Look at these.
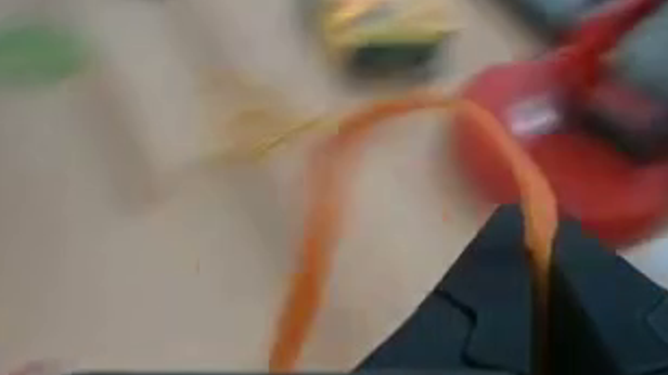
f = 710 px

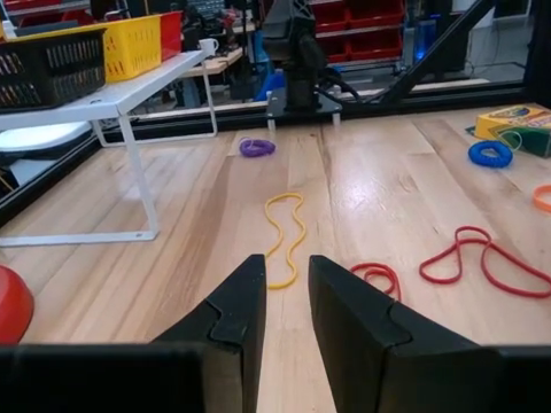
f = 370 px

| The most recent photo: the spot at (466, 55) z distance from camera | 3.510 m |
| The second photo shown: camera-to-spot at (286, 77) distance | 0.610 m |
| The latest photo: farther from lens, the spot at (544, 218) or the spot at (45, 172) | the spot at (45, 172) |
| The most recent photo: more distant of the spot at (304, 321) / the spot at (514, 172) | the spot at (514, 172) |
